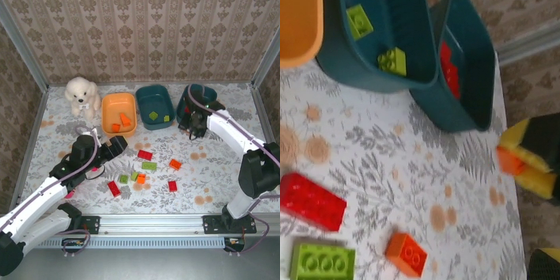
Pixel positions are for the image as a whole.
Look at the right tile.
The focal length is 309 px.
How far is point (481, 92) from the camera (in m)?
0.556
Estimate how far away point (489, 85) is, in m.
0.555
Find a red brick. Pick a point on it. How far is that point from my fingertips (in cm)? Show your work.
Where the fingertips would meet: pixel (397, 264), depth ~ 9.4 cm
Red brick: pixel (308, 201), depth ~ 26.6 cm
Ahead = object depth - fingertip depth = 26.6 - 9.4 = 17.2 cm
Right of the fingertips ~ -7.3 cm
Down from the fingertips ~ 0.9 cm
Straight-line distance = sqrt(ahead**2 + right**2 + down**2) = sqrt(17.2**2 + (-7.3)**2 + 0.9**2) = 18.7 cm
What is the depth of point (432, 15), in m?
0.501
